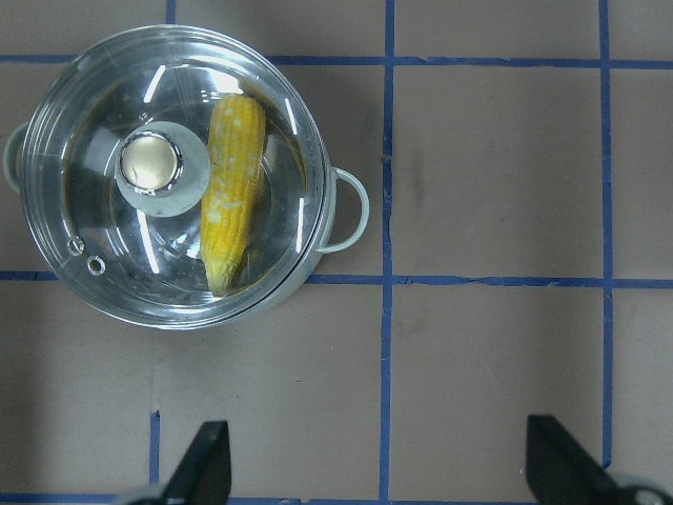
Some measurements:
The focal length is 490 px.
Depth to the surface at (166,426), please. Looks like 52.3 centimetres.
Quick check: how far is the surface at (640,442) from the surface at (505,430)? 14.7 centimetres or so.
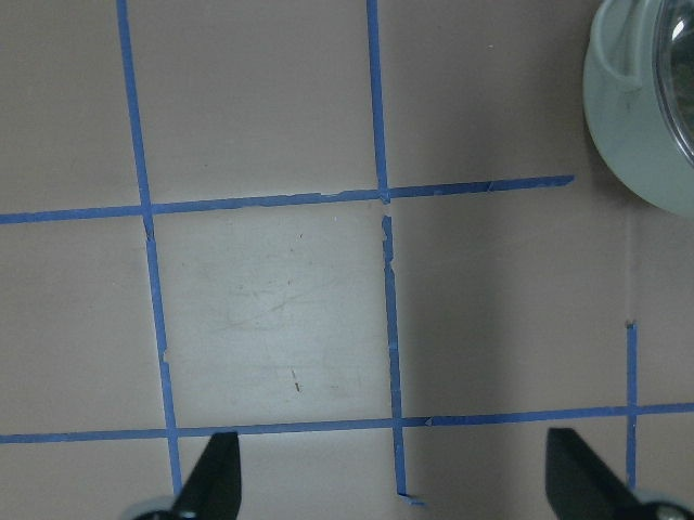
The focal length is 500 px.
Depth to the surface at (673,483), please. Looks like 52.4 centimetres.
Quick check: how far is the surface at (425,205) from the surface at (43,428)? 47.5 centimetres or so.
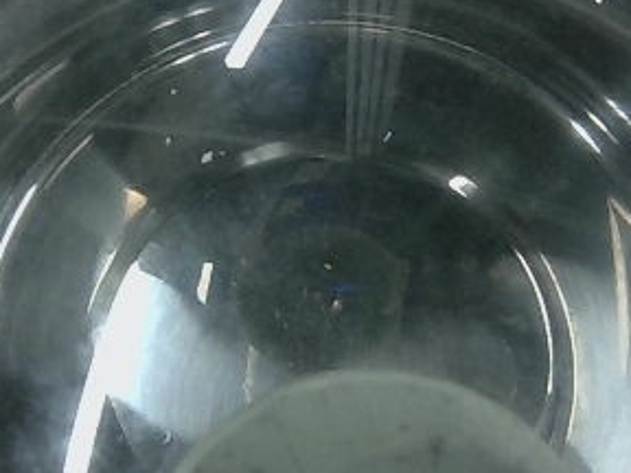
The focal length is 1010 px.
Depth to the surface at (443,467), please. Looks like 14.3 centimetres.
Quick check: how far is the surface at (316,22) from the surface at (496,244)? 9.2 centimetres or so.
